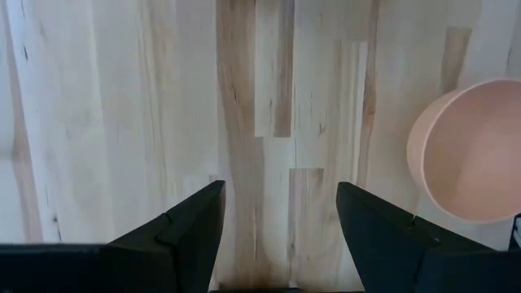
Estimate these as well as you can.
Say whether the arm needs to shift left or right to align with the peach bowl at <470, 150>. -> Right, I think.
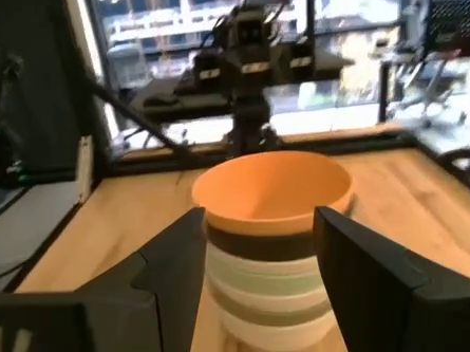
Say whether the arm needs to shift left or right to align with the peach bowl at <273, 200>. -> Right, I think.
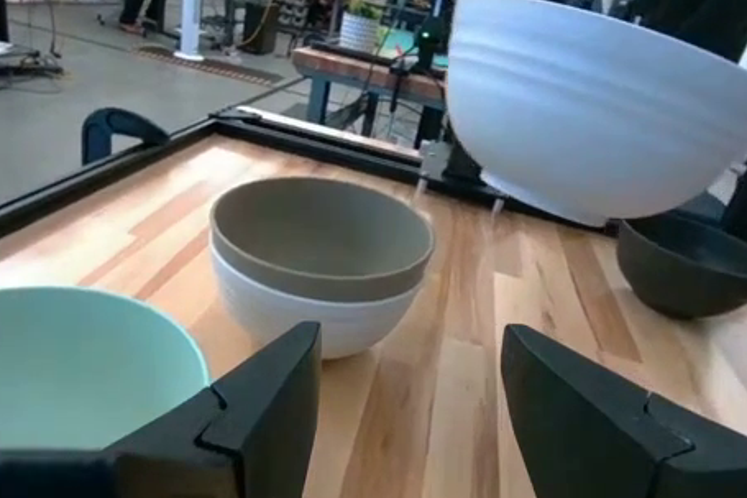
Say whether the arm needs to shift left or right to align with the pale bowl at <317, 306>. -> Left, I think.
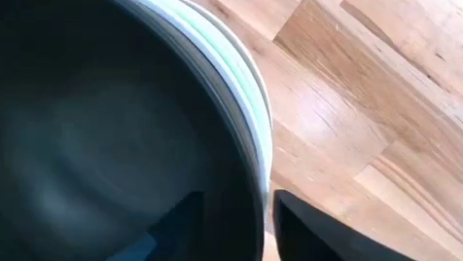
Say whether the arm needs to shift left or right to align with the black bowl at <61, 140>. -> Left, I think.
